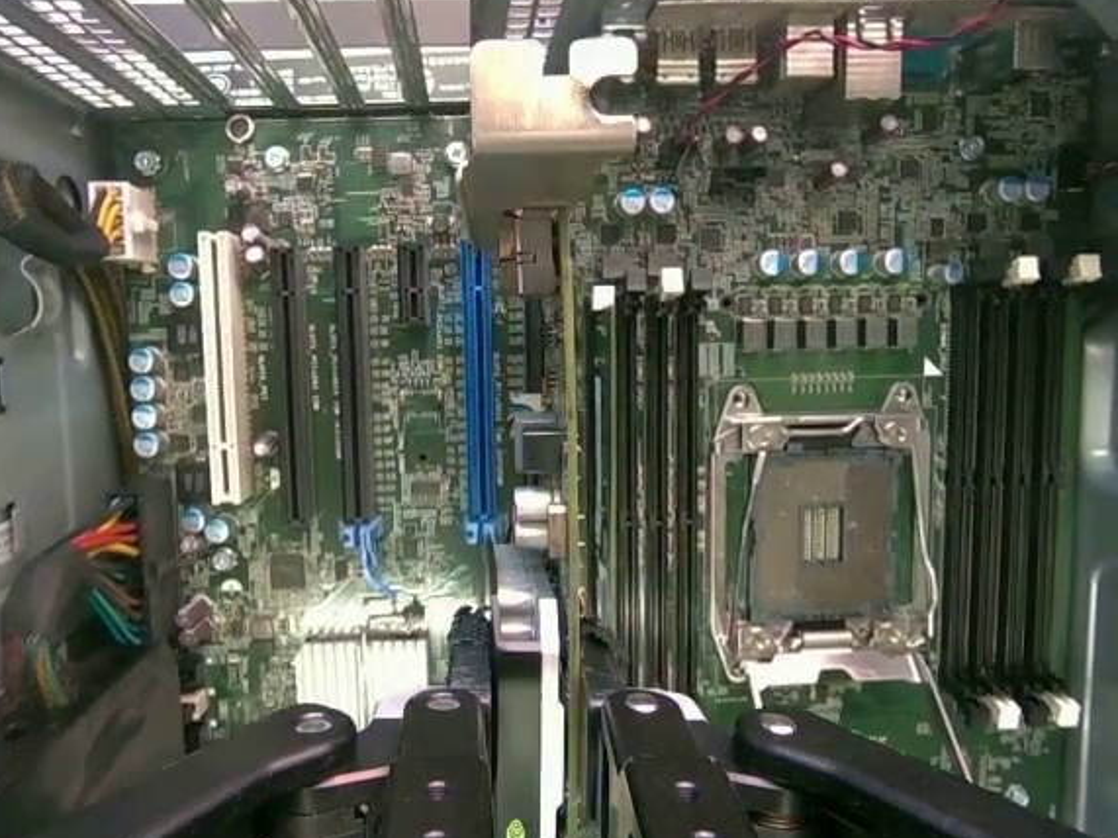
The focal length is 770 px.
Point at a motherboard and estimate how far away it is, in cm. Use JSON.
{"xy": [825, 312], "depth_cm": 25.6}
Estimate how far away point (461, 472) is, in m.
0.260
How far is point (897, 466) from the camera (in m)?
0.260
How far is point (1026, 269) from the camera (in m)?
0.240
